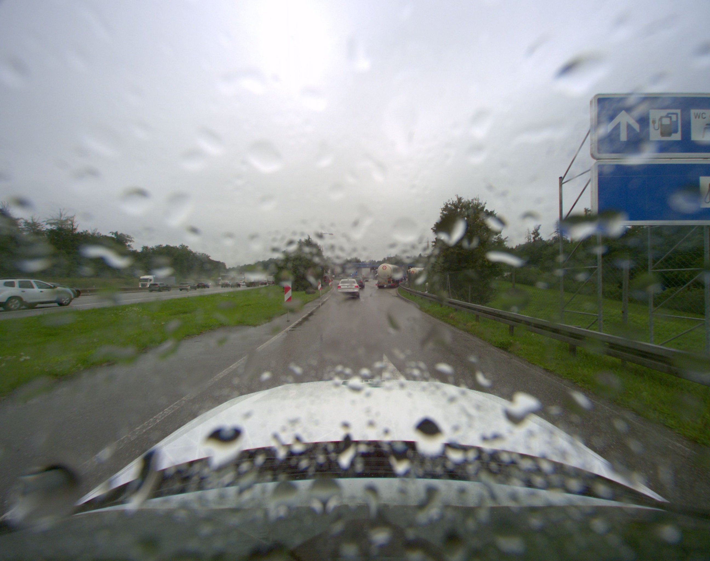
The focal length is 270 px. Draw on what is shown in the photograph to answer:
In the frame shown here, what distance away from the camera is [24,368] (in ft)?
15.2

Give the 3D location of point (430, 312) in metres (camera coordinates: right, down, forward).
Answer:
(3.22, 1.53, 12.16)

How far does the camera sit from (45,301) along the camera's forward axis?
14.4m

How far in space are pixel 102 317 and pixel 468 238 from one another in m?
24.2

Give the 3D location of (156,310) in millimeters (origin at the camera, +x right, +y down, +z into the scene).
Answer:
(-10590, 1608, 13838)

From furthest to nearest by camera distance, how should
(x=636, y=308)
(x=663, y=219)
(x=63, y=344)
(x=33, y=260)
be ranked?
1. (x=33, y=260)
2. (x=636, y=308)
3. (x=63, y=344)
4. (x=663, y=219)

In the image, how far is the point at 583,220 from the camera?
5454 millimetres

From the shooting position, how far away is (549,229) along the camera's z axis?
5.68 m

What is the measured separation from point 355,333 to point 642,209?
22.2 ft

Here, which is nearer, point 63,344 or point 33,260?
point 63,344

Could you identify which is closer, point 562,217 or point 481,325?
point 562,217

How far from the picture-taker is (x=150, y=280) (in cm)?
7659

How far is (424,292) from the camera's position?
14748mm

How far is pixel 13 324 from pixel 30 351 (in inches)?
158

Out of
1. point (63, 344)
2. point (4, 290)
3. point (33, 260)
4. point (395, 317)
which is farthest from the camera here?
point (33, 260)

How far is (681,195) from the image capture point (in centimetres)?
519

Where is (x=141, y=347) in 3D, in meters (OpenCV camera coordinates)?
(-4.83, 1.49, 5.86)

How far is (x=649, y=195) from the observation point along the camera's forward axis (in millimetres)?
5205

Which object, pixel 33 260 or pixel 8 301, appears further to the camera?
pixel 33 260

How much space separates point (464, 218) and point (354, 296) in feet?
40.4

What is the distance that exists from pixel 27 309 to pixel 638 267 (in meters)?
89.9

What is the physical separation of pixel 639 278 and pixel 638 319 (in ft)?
117

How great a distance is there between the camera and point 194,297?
2217 cm
